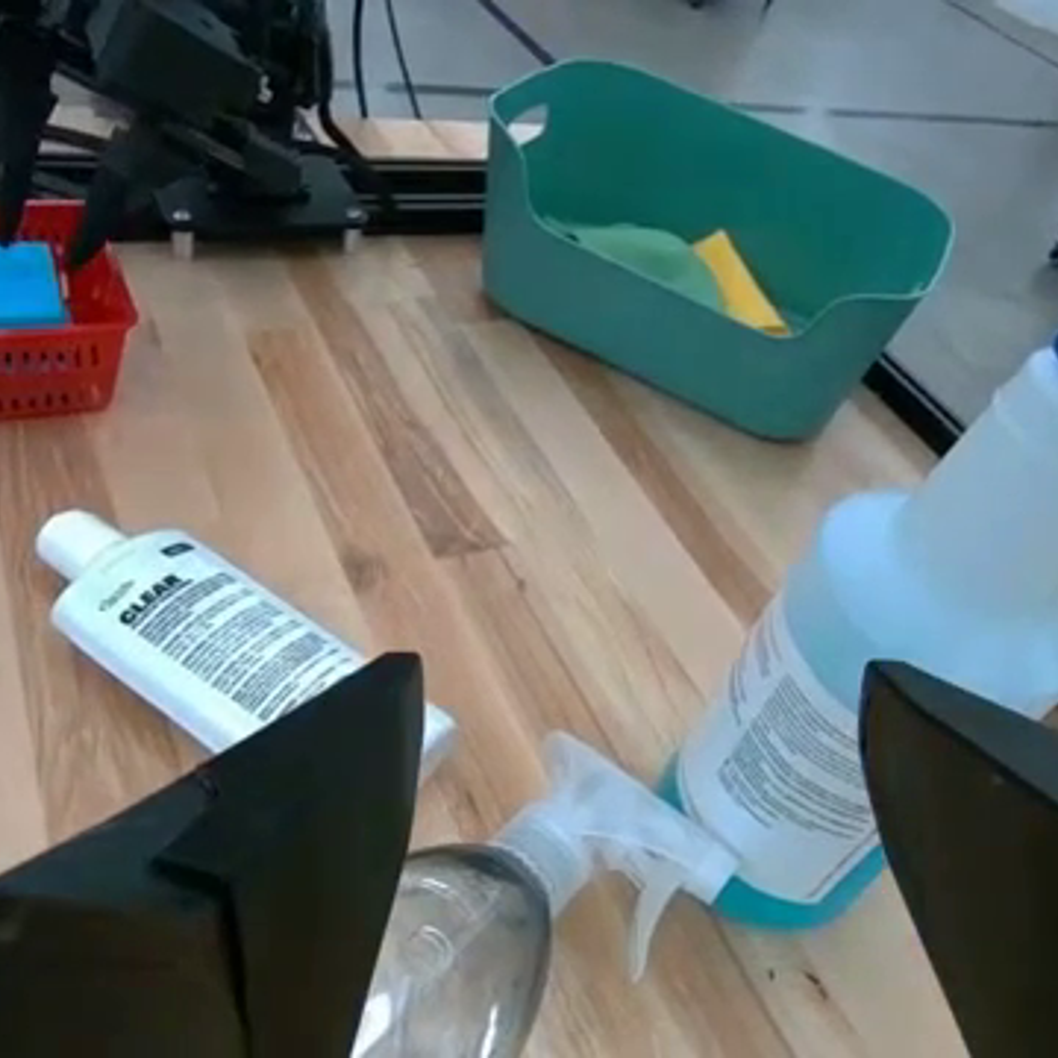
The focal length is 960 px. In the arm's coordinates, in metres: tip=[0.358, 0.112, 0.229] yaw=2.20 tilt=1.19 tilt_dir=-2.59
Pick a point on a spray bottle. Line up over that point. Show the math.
Spray bottle: pixel (927, 577)
Going straight down, the gripper lands: below the image
Error right in the image ≈ 0.111 m
Error up in the image ≈ 0.118 m
Image right, in the arm's axes = (cos(yaw), sin(yaw)) = (cos(2.20), sin(2.20)) = (-0.589, 0.808)
Image up, in the arm's axes = (-sin(yaw), cos(yaw)) = (-0.808, -0.589)
Move = error right · image right + error up · image up = 0.111 · (-0.589, 0.808) + 0.118 · (-0.808, -0.589) = (-0.161, 0.020) m
Goal = tip + move = (0.358, 0.112) + (-0.161, 0.020) = (0.197, 0.132) m
Distance to move = √((-0.161)² + 0.020²) = 0.162 m
Lined up before the move (within 0.02 m)? 0.162 ≥ 0.02, so no
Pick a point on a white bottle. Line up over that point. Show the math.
White bottle: pixel (177, 621)
Going straight down, the gripper lands: below the image
Error right in the image ≈ -0.111 m
Error up in the image ≈ 0.171 m
Image right, in the arm's axes = (cos(yaw), sin(yaw)) = (cos(2.20), sin(2.20)) = (-0.589, 0.808)
Image up, in the arm's axes = (-sin(yaw), cos(yaw)) = (-0.808, -0.589)
Move = error right · image right + error up · image up = -0.111 · (-0.589, 0.808) + 0.171 · (-0.808, -0.589) = (-0.073, -0.190) m
Goal = tip + move = (0.358, 0.112) + (-0.073, -0.190) = (0.285, -0.078) m
Distance to move = √((-0.073)² + (-0.190)²) = 0.204 m
Lined up before the move (within 0.02 m)? 0.204 ≥ 0.02, so no
